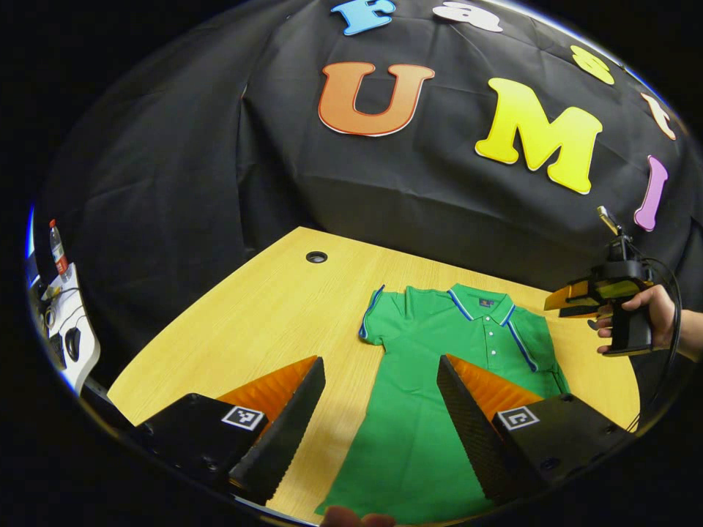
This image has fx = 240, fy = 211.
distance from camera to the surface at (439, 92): 39.8 cm
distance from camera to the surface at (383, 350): 33.9 cm
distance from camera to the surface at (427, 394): 26.2 cm
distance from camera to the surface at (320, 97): 48.8 cm
